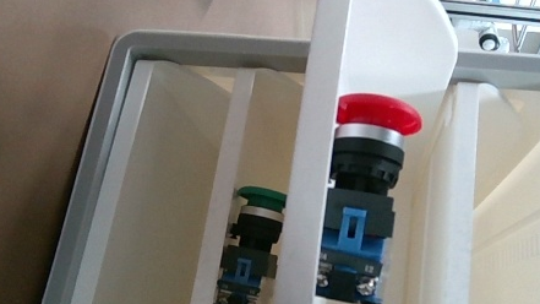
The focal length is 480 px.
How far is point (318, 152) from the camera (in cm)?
14.8
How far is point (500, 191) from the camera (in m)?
0.372
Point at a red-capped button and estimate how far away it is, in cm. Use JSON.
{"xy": [369, 109], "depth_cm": 17.8}
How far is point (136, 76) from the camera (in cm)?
29.5
